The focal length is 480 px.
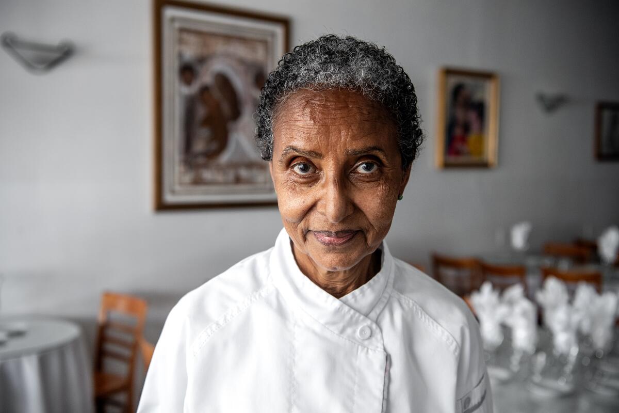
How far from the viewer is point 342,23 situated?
3.88 metres

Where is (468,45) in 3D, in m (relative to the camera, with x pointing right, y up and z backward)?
(1.52, 1.54, -4.58)

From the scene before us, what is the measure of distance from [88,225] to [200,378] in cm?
264

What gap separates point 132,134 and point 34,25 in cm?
84

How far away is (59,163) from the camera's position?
9.91 ft

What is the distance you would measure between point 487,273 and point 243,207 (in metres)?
2.06

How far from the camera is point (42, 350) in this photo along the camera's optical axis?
2.41m

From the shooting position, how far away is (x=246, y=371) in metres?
0.81

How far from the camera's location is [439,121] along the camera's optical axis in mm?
4414

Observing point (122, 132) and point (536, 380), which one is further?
point (122, 132)

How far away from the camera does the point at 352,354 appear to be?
850 mm

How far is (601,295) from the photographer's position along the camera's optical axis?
341cm

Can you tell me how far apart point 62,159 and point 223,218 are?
44.5 inches

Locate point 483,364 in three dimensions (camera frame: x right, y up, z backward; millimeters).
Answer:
(352, -318, -968)

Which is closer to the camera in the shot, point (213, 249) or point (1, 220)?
point (1, 220)

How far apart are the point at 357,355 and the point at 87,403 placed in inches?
88.1

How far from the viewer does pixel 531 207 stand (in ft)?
16.8

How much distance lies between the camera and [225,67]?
346 cm

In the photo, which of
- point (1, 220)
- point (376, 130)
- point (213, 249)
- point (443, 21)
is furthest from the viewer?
point (443, 21)

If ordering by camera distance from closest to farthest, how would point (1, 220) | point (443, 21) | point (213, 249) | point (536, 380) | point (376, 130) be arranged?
point (376, 130) < point (536, 380) < point (1, 220) < point (213, 249) < point (443, 21)

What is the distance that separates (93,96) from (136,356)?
1.75 meters

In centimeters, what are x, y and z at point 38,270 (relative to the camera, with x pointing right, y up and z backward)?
(-170, -40, -300)
